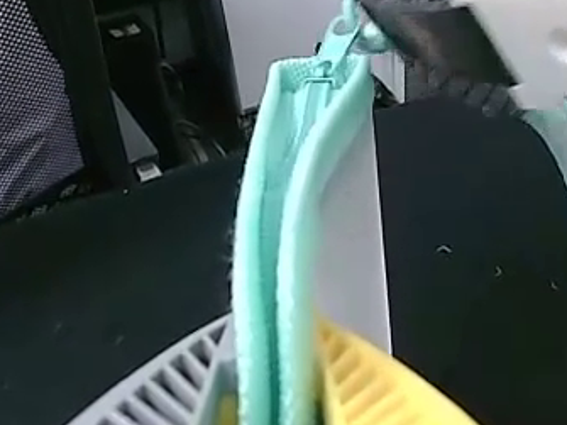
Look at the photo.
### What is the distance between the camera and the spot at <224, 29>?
About 1.471 meters

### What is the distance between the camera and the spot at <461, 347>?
About 0.342 meters

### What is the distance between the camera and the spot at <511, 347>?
About 0.339 meters

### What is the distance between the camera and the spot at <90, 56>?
About 0.641 meters

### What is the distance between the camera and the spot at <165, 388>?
About 0.110 meters

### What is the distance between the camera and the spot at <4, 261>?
About 0.419 meters

